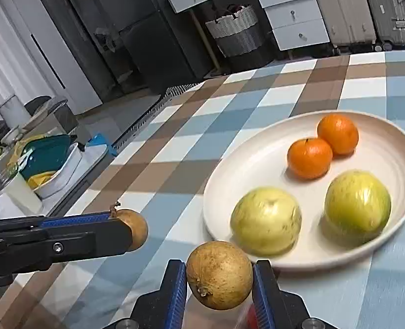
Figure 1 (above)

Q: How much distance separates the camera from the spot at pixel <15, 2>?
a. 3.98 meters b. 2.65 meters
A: b
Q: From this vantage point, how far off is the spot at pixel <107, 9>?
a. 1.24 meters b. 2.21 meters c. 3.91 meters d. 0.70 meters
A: b
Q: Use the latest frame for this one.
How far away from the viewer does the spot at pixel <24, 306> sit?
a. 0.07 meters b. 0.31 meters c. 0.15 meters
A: b
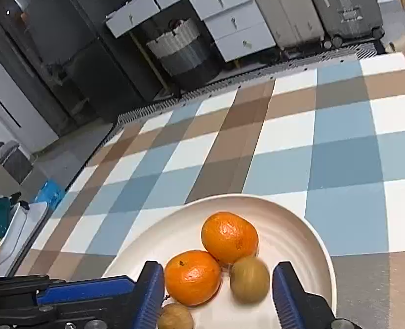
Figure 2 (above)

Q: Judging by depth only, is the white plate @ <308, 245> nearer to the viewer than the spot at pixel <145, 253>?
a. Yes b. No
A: a
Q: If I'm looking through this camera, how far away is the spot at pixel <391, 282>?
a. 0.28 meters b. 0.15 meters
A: b
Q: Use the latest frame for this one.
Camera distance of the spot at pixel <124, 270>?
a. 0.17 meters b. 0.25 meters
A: b
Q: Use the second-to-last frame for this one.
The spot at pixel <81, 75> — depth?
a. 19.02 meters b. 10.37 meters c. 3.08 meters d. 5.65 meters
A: c
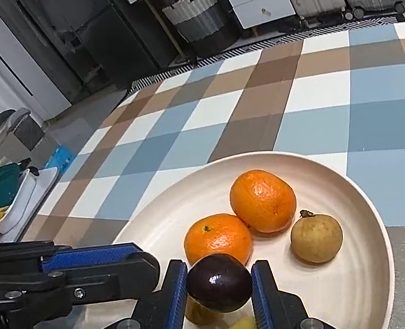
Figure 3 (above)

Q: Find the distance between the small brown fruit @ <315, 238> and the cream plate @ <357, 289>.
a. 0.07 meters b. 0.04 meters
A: b
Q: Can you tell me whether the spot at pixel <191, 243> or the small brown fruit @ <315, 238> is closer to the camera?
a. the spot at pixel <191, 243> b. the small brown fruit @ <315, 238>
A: b
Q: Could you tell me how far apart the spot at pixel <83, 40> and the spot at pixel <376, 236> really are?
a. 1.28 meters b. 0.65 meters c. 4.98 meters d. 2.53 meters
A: d
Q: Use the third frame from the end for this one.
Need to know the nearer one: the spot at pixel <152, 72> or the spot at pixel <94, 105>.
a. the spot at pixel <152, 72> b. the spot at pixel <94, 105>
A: a
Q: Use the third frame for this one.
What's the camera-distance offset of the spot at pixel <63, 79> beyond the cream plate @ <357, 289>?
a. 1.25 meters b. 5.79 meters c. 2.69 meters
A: c
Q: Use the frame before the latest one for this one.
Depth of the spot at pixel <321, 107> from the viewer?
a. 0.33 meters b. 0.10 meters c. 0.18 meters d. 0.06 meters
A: a
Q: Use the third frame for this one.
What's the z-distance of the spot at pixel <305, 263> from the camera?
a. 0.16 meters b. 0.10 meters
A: a
